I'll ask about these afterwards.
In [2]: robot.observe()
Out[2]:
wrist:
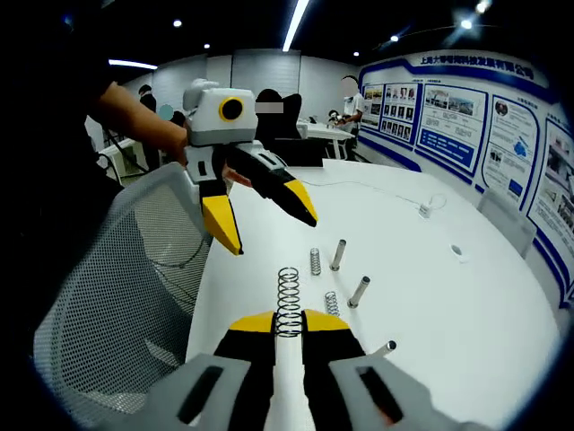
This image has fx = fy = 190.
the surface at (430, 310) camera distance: 229 mm
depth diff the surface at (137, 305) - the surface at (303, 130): -1247 mm
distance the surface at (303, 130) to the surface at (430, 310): 1501 mm
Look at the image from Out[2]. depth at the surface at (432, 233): 418 mm
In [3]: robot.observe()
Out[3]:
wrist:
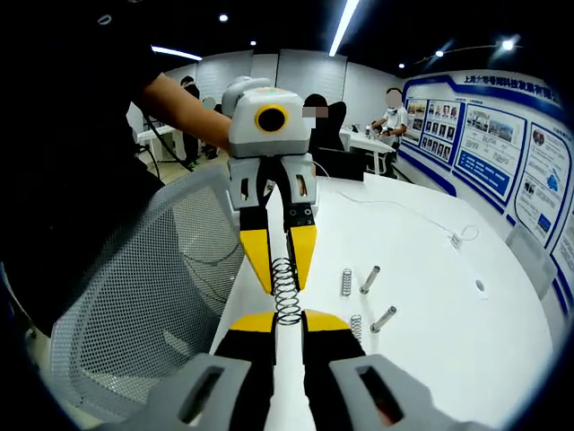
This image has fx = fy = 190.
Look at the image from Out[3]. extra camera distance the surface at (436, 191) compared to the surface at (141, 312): 662 mm
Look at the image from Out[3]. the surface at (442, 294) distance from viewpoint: 278 mm
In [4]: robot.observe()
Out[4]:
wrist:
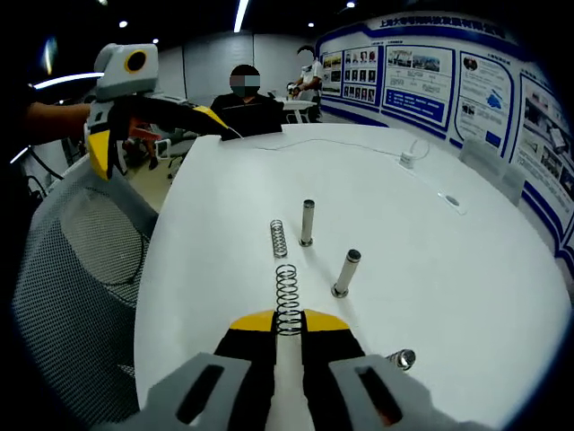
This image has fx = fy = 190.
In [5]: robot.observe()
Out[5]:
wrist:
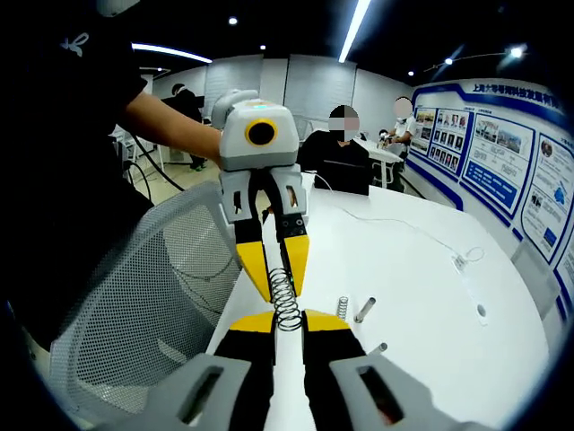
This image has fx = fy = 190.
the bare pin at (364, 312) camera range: 252 mm
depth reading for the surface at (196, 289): 281 mm
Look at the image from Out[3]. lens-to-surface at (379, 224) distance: 479 mm
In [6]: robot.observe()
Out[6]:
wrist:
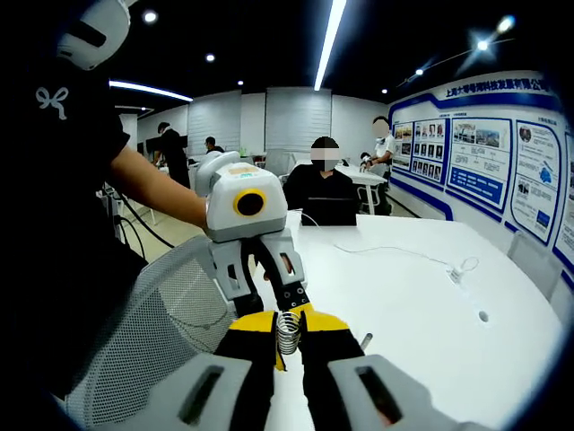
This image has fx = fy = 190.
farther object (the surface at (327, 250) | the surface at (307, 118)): the surface at (307, 118)
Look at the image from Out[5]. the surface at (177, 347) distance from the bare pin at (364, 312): 296 mm
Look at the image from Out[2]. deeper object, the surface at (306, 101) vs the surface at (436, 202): the surface at (306, 101)
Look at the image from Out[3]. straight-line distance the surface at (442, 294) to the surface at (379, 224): 258 mm
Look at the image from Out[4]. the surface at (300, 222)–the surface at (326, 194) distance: 87 mm
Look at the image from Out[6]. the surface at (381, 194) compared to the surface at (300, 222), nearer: the surface at (300, 222)
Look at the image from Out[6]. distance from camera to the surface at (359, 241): 624 mm
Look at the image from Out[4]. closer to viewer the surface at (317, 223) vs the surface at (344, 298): the surface at (344, 298)
